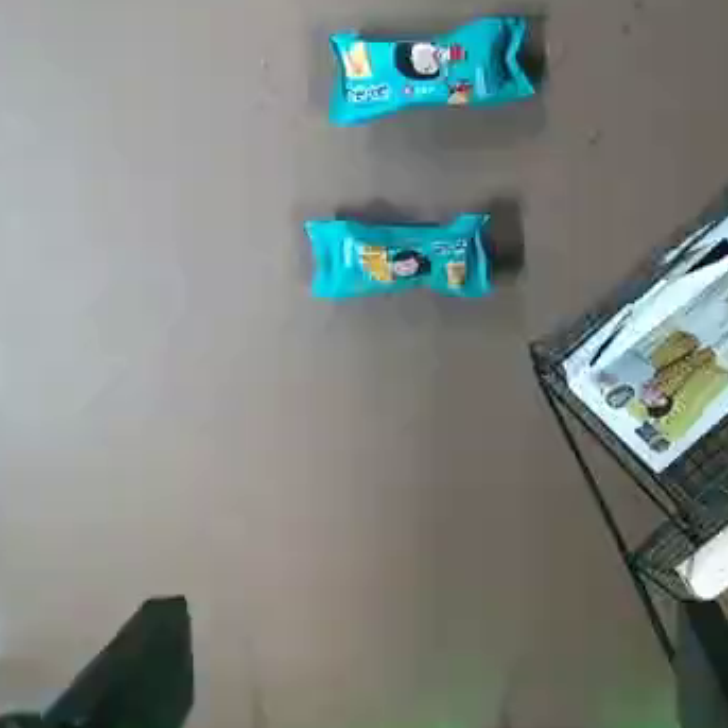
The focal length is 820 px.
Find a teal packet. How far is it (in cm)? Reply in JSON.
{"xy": [470, 64], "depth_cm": 50.4}
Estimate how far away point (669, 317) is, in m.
0.517
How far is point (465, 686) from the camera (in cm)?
67.3
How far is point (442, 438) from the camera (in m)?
0.613
